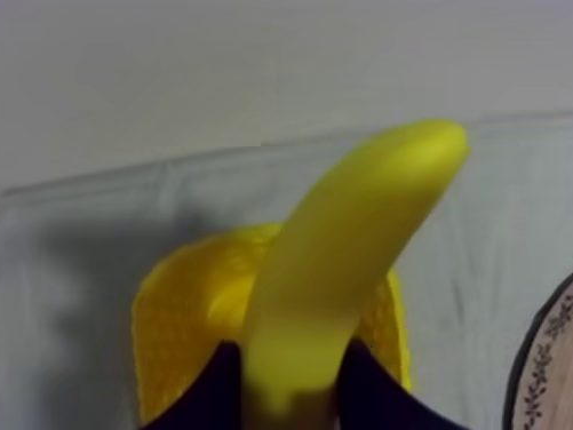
<question>Give the 3D distance separating the yellow basket at <182, 333> and the surface at <376, 33>. Answer in a sentence.</question>
<answer>I'd say 27.5 cm.</answer>
<question>Give the 3D distance separating the surface at <439, 368> and the surface at <41, 198>. Answer in a sentence.</question>
<answer>I'd say 47.6 cm.</answer>
<question>Give the 3D distance separating the surface at <206, 161> and the surface at <271, 210>. Answer in a sentence.</question>
<answer>I'd say 9.0 cm.</answer>
<question>Give the 3D distance separating the surface at <443, 254> and the surface at <566, 46>. Answer in a sentence.</question>
<answer>I'd say 24.0 cm.</answer>
<question>Compare the depth of the yellow basket at <182, 333> and the surface at <439, 368>. Which is farther? Answer in a sentence.</question>
<answer>The surface at <439, 368> is the farther one.</answer>
<question>I'd like the distance from the camera to the surface at <566, 46>. Tell me briefly.</question>
<answer>32.7 cm from the camera.</answer>
<question>How big is the depth gap between the surface at <41, 198> and the surface at <376, 33>? Tell me briefly.</question>
<answer>15.4 cm more distance.</answer>
<question>At what distance from the camera does the surface at <271, 210> appear? Answer in a sentence.</question>
<answer>The camera is 44.4 cm from the surface at <271, 210>.</answer>
